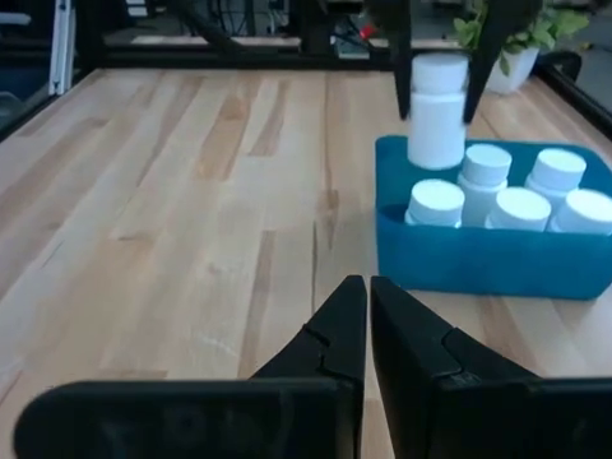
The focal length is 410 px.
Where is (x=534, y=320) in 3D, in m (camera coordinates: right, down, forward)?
(0.163, 0.065, 0.283)

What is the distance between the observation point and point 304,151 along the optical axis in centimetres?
47.9

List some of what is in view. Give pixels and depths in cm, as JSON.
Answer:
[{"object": "teal basket", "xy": [511, 255], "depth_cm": 26.9}]

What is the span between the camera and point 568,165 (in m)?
0.31

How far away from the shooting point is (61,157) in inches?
18.74

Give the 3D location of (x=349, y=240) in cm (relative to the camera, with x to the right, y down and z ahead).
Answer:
(3.9, 0.9, 35.8)

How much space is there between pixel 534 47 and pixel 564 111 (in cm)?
9.9

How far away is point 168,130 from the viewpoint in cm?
52.4

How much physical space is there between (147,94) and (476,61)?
19.80 inches

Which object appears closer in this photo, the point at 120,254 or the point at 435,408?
the point at 435,408

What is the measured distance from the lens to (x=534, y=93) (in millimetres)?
606

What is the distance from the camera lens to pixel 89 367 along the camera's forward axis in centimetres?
27.2

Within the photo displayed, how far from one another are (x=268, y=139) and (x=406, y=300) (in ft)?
1.44

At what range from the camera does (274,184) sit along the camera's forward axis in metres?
0.43

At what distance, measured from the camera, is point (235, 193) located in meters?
0.42

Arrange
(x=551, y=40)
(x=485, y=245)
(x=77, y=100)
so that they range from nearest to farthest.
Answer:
(x=485, y=245) → (x=551, y=40) → (x=77, y=100)

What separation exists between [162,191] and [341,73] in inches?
15.42

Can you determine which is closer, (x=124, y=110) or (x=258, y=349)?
(x=258, y=349)
